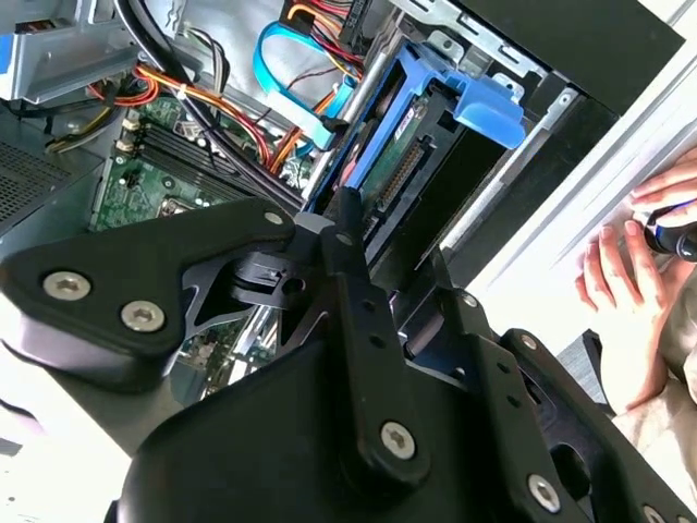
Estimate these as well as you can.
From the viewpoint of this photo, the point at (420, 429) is 2.7 inches away.
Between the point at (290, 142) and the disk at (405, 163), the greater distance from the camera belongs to the point at (290, 142).
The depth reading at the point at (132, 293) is 2.8 inches.
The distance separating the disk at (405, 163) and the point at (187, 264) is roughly 3.0 inches.
